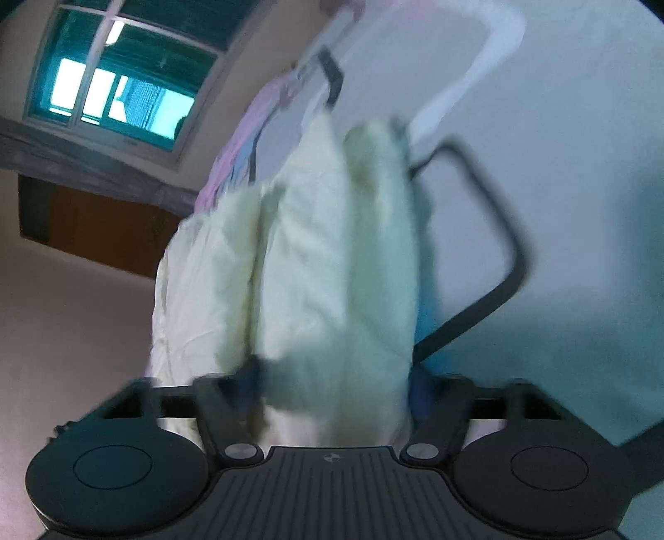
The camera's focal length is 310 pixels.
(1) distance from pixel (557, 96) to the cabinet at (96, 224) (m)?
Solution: 2.782
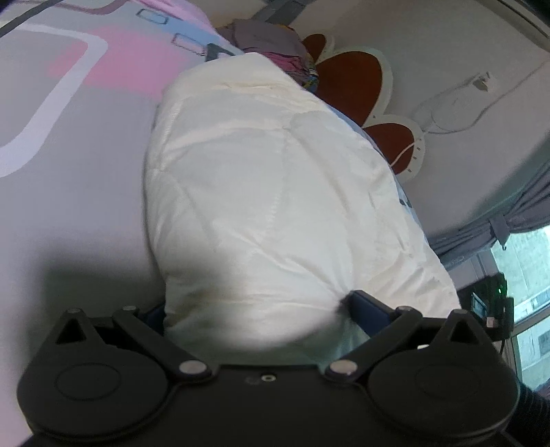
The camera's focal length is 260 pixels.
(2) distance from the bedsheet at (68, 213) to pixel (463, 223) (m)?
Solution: 1.234
